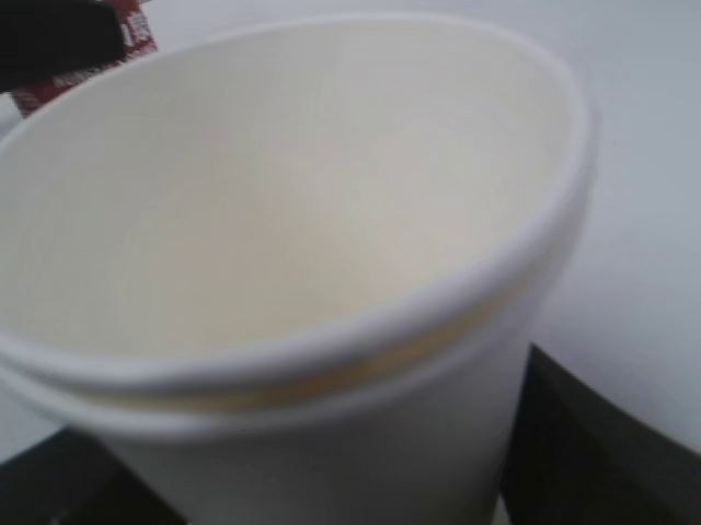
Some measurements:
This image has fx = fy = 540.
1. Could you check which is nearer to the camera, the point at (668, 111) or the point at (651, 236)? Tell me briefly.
the point at (651, 236)
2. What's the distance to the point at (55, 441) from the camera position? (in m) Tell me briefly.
It's about 0.072 metres away.
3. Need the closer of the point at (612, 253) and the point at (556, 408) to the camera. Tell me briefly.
The point at (556, 408) sits closer.
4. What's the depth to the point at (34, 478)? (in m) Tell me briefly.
Around 0.065 metres.
